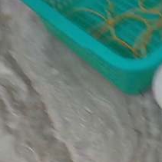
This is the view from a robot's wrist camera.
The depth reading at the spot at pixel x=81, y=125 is 15 inches.
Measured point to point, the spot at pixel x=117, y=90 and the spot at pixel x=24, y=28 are 8 inches apart.
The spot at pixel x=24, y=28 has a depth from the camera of 19 inches.
